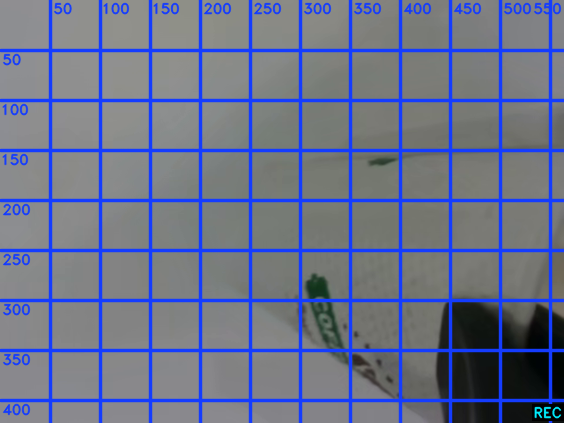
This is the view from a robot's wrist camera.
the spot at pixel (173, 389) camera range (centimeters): 31.4
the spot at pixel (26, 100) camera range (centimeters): 29.5
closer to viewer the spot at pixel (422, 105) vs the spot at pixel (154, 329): spot at pixel (422, 105)
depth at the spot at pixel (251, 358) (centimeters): 28.0
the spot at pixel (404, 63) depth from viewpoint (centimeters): 22.1
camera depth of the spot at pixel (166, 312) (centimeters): 30.9
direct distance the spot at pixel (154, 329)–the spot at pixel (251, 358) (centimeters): 7.0
